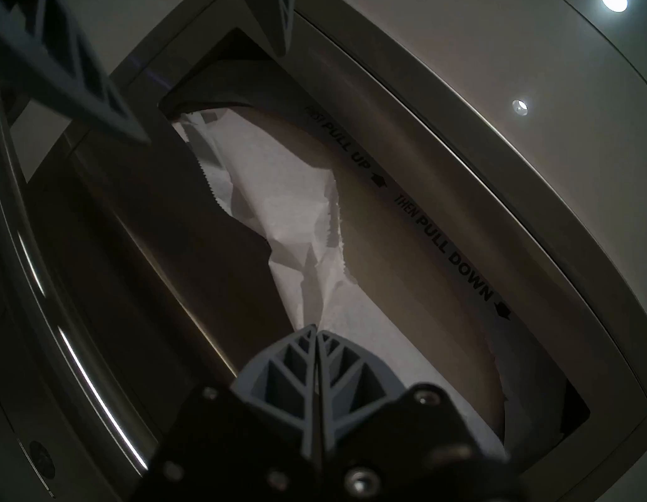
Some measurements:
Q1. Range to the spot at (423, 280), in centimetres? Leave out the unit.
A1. 17.0

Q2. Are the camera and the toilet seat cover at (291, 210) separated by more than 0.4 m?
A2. No.

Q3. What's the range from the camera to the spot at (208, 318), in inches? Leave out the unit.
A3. 7.1

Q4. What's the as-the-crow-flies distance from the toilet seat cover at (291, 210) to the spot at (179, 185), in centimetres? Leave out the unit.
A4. 8.8

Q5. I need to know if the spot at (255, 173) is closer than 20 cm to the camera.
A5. Yes.

